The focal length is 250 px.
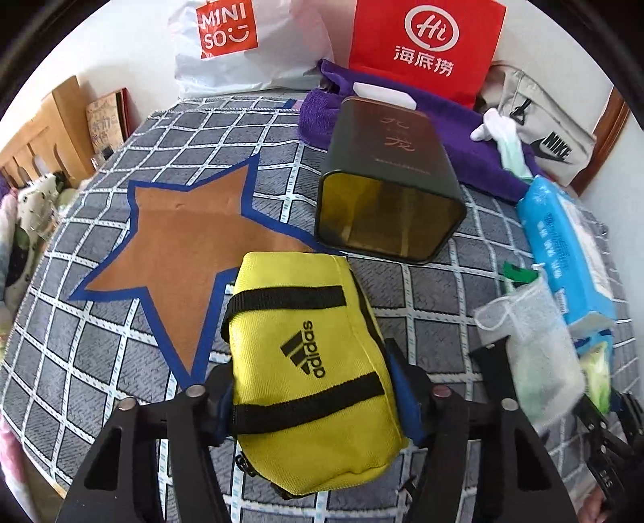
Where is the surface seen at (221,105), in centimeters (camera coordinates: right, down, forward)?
(-12.9, -23.2, 25.1)

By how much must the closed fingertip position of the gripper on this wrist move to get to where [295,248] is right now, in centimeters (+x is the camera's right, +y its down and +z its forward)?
(-1.4, -5.5, 2.5)

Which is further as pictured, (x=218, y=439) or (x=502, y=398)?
(x=502, y=398)

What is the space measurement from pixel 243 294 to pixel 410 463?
124 mm

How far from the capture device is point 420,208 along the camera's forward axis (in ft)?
0.385

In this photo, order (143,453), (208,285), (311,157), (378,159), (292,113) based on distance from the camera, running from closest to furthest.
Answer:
(143,453) → (378,159) → (208,285) → (311,157) → (292,113)

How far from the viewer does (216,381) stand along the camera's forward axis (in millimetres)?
85

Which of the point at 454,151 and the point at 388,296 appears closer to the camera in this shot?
the point at 388,296

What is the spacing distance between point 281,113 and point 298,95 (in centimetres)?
7.1

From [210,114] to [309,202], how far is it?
0.208 m

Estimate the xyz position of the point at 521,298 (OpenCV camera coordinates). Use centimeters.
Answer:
(14.3, 1.3, 13.0)

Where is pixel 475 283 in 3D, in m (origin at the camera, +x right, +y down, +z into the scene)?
(0.117, 0.003, 0.157)

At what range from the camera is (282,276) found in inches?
4.50

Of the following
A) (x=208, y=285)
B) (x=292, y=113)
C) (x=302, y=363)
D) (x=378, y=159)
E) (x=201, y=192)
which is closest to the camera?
(x=302, y=363)

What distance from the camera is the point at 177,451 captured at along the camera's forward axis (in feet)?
0.156

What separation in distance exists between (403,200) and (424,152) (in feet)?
0.140

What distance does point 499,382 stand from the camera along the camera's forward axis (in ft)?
0.385

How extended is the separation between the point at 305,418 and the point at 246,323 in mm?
45

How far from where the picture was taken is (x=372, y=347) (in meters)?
0.102

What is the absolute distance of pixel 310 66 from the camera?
0.254m

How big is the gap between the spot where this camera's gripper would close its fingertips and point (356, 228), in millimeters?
69

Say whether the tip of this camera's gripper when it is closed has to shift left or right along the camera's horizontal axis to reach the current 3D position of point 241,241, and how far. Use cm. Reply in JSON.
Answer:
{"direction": "left", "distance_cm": 4.9}

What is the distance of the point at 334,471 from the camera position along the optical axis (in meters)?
0.071

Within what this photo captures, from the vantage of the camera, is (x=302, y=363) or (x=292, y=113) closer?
(x=302, y=363)

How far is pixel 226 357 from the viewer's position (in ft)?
0.389

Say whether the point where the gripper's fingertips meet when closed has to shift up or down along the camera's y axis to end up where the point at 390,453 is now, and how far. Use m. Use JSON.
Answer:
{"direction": "down", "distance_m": 0.033}

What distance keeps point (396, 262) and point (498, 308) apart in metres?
0.081
